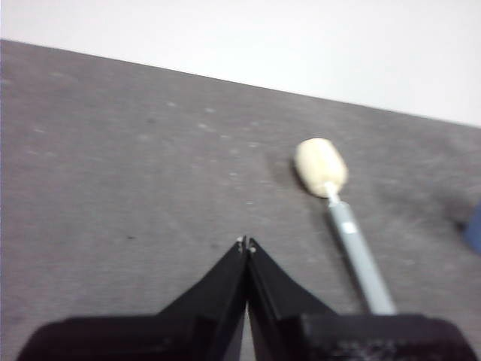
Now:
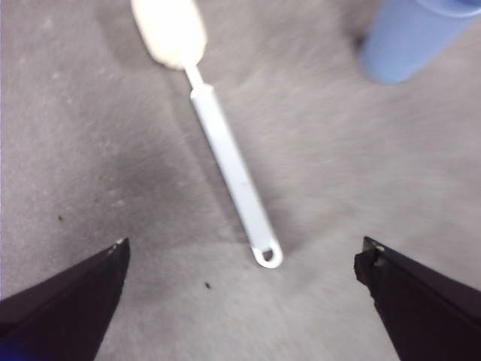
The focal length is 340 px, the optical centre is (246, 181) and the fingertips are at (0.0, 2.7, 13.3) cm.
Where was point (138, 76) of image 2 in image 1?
[287, 191]
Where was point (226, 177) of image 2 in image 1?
[355, 262]
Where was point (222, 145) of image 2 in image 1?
[352, 241]
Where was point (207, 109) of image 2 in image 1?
[342, 216]
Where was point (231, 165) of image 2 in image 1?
[359, 255]
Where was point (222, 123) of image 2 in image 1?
[353, 228]
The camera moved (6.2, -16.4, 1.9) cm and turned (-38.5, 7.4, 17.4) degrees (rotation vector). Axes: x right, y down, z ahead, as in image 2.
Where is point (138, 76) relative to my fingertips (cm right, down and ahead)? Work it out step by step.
In image 1: (287, 191)
Lens distortion: small
With the camera's turn undone = (287, 191) rotated by (38.5, -7.4, -17.4) degrees = (206, -78)
Parallax in y = -78 − 76 = -154 px
Pixels from centre = -78 − 181 = -259 px
Depth = (focal length × move down − pixels from centre × move ahead) ÷ parallax = (340 × (-16.4) − (-259) × 1.9) ÷ (-154) = (-5576 − (-492.1)) ÷ (-154) = -5083.9 ÷ (-154) = 33.0 cm
Right of the camera ≈ -10.4 cm
Down from the camera ≈ -10.1 cm
From the fingertips = (right, down, depth) − fingertips = (-10.4, -10.1, 33.0) − (0.0, 2.7, 13.3) = (-10.4, -12.8, 19.7) cm
Between the fingers? no
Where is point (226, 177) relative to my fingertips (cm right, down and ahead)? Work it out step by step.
In image 1: (355, 262)
Lens distortion: small
With the camera's turn undone = (355, 262) rotated by (38.5, -7.4, -17.4) degrees = (299, -8)
Parallax in y = -8 − 177 = -185 px
Pixels from centre = -8 − 181 = -189 px
Depth = (focal length × move down − pixels from centre × move ahead) ÷ parallax = (340 × (-16.4) − (-189) × 1.9) ÷ (-185) = (-5576 − (-359.1)) ÷ (-185) = -5216.9 ÷ (-185) = 28.2 cm
Right of the camera = (x − centre x) × depth ÷ focal length = (226 − 246) × 28.2 ÷ 340 = -1.7 cm
Down from the camera = (y − centre y) × depth ÷ focal length = (177 − 181) × 28.2 ÷ 340 = -0.3 cm
From the fingertips = (right, down, depth) − fingertips = (-1.7, -0.3, 28.2) − (0.0, 2.7, 13.3) = (-1.7, -3.0, 14.9) cm
Between the fingers? no
